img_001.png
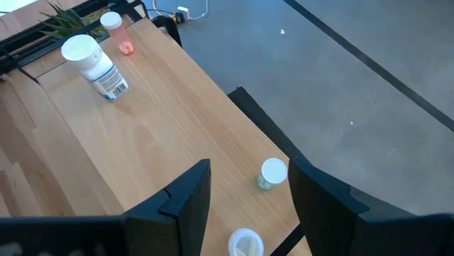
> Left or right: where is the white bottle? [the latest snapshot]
left
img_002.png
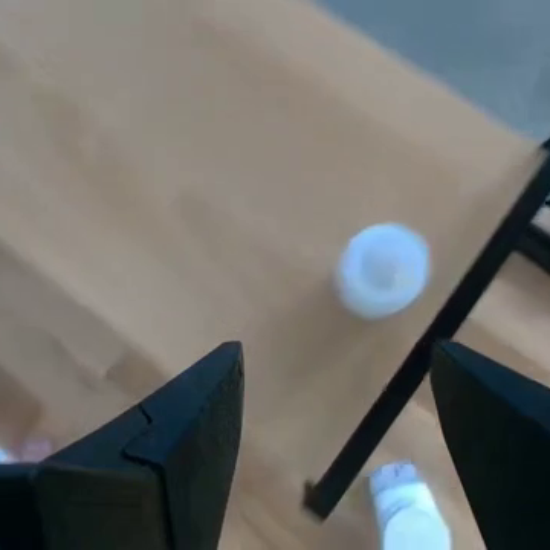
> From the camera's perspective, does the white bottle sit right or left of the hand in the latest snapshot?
right
